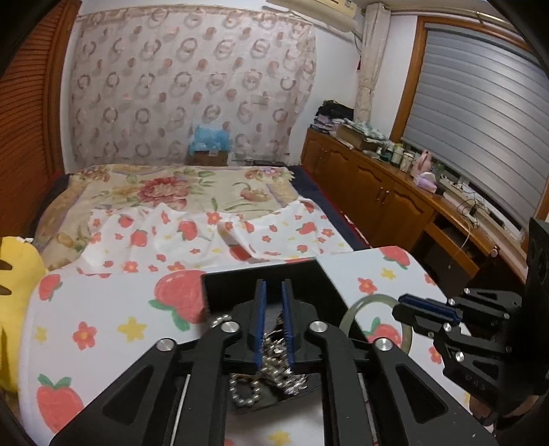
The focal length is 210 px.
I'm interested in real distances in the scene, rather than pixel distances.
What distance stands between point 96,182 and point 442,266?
2226mm

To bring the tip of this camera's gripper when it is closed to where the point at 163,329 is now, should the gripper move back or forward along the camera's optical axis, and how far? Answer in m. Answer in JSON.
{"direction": "forward", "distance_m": 0.053}

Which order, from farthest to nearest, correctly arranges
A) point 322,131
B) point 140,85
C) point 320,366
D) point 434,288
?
1. point 322,131
2. point 140,85
3. point 434,288
4. point 320,366

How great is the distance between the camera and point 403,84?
1278 millimetres

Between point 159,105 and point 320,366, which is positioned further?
point 159,105

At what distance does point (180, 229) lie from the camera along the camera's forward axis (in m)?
0.684

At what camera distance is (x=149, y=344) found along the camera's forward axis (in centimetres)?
16.4

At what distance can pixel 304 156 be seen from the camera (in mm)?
2183

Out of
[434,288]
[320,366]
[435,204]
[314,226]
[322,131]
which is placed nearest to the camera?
[320,366]

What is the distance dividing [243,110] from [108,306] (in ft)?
6.384

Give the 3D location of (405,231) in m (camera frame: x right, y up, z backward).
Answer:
(0.848, 0.015, -1.183)

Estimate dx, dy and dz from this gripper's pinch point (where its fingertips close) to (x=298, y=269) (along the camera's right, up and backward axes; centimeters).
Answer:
(2.7, -0.5, -9.7)

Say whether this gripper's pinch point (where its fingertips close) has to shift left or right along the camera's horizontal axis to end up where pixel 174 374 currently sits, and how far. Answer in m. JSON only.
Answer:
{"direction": "left", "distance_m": 0.034}

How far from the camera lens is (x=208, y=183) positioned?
1053 mm

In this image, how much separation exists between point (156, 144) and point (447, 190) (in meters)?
2.441

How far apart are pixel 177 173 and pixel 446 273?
1.823 metres

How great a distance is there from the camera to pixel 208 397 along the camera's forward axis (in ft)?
0.142

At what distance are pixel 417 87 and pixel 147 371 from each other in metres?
2.213

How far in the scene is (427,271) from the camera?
1270 millimetres

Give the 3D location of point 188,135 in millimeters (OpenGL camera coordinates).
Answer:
(-774, 891, -1652)

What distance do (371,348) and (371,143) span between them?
1751 millimetres

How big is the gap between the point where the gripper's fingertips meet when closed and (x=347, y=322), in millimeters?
60

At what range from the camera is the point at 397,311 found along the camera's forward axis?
5.41 inches

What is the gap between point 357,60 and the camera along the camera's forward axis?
159.3 centimetres

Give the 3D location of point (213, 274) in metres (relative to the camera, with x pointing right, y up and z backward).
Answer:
(-0.055, -0.038, -0.186)

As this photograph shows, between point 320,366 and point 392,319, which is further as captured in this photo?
point 392,319

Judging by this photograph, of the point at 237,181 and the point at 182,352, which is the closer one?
the point at 182,352
